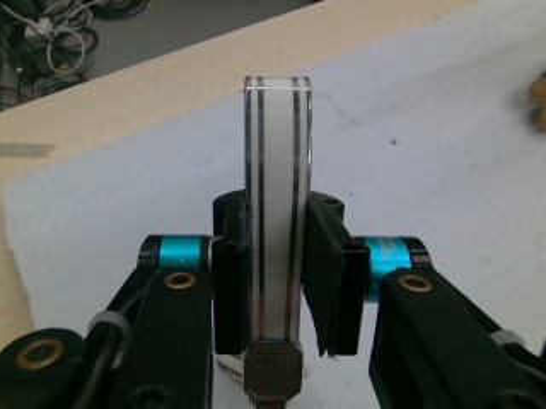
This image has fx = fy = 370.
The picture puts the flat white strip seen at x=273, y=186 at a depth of 87mm.
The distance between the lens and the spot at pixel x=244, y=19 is 1227mm.
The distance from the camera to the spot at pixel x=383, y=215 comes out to 264mm.
